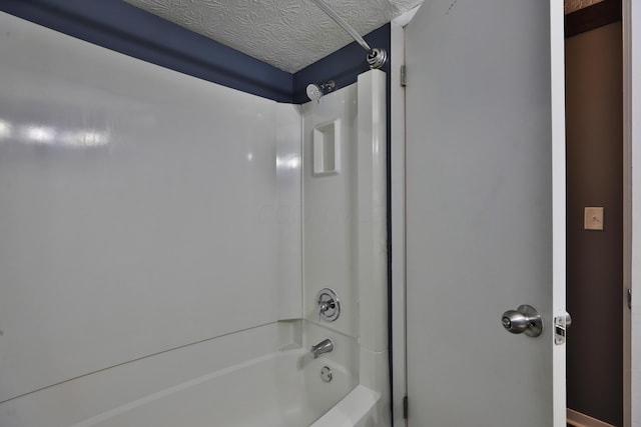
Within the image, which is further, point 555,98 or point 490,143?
point 490,143

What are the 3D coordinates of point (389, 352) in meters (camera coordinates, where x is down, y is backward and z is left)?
(0.68, -1.39, -0.34)

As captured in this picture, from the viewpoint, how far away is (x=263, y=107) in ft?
5.61

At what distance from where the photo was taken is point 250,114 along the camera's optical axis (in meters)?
1.66

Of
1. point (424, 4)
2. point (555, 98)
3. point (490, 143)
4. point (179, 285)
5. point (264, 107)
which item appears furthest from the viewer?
point (264, 107)

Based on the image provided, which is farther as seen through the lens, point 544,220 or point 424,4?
point 424,4

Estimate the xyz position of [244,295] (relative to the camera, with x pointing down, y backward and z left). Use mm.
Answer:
(470, -1624, 433)

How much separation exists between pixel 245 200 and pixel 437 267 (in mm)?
1071

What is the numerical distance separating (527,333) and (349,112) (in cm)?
124

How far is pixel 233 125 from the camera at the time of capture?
1.59 m

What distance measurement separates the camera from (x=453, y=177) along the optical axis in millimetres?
1031

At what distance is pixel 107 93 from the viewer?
1206 millimetres

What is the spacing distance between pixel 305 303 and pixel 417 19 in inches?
62.9

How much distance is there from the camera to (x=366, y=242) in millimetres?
1403

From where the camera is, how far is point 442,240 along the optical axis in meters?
1.08

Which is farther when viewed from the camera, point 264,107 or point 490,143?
point 264,107

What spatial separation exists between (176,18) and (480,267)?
1744 mm

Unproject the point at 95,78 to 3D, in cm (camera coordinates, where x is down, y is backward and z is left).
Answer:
(-56, -118, 93)

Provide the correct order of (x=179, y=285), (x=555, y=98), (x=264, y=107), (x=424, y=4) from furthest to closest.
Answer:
1. (x=264, y=107)
2. (x=179, y=285)
3. (x=424, y=4)
4. (x=555, y=98)

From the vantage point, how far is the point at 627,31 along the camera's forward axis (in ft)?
3.23

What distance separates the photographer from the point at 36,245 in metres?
1.07

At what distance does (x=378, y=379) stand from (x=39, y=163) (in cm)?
168

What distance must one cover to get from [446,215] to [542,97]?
46 centimetres
